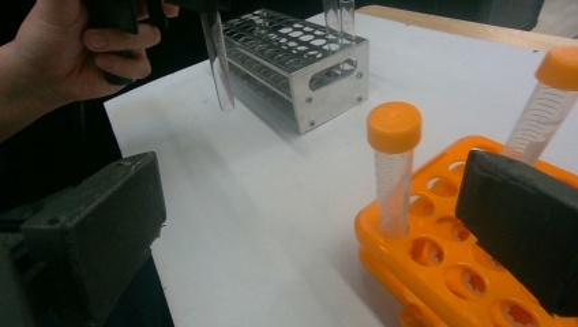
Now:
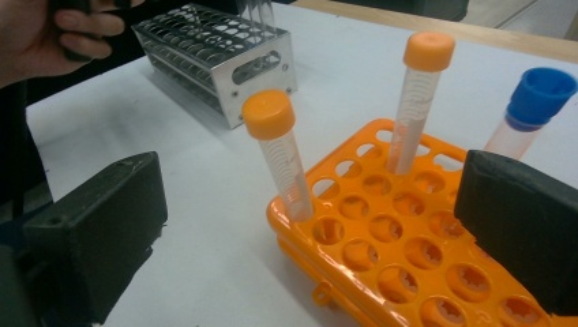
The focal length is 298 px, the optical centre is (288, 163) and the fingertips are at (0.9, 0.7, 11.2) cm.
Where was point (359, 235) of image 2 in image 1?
[462, 260]
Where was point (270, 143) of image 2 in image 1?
[389, 157]
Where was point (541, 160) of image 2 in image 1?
out of view
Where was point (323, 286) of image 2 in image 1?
[413, 308]
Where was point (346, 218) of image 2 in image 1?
[445, 240]
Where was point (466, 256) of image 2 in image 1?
out of view
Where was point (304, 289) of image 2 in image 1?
[387, 308]
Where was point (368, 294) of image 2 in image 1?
[475, 326]
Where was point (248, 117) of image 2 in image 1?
[374, 130]
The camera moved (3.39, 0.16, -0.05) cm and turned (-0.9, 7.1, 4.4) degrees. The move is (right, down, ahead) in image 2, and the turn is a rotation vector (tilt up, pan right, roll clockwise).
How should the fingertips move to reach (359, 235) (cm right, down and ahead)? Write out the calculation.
Match in image 1: (462, 260)
Lens distortion: small
Corrected for the turn = (462, 260) rotated by (0.9, -7.1, -4.4) degrees = (421, 238)
Disparity in x = 421 - 359 = 62 px
Pixels from centre = 421 - 288 = 133 px
Depth = (focal length * move right - pixels from centre * move ahead) / disparity = (298 * 3.39 - 133 * (-0.05)) / 62 = (1010.22 - (-6.65)) / 62 = 1016.87 / 62 = 16.4 cm
Right of the camera = (x - centre x) * depth / focal length = (359 - 288) * 16.4 / 298 = 3.9 cm
Down from the camera = (y - centre y) * depth / focal length = (235 - 163) * 16.4 / 298 = 4.0 cm
Offset = (right, down, depth) - fingertips = (3.9, 4.0, 16.4) - (0.9, 0.7, 11.2) = (3.0, 3.3, 5.2) cm
Is that point where the fingertips would close? no
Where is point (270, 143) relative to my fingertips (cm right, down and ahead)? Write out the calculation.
Match in image 1: (389, 157)
Lens distortion: small
Corrected for the turn = (389, 157) rotated by (0.9, -7.1, -4.4) degrees = (348, 146)
Disparity in x = 348 - 270 = 78 px
Pixels from centre = 348 - 288 = 60 px
Depth = (focal length * move right - pixels from centre * move ahead) / disparity = (298 * 3.39 - 60 * (-0.05)) / 78 = (1010.22 - (-3)) / 78 = 1013.22 / 78 = 13.0 cm
Right of the camera = (x - centre x) * depth / focal length = (270 - 288) * 13.0 / 298 = -0.8 cm
Down from the camera = (y - centre y) * depth / focal length = (143 - 163) * 13.0 / 298 = -0.9 cm
Offset = (right, down, depth) - fingertips = (-0.8, -0.9, 13.0) - (0.9, 0.7, 11.2) = (-1.7, -1.6, 1.8) cm
Is that point where the fingertips would close? no
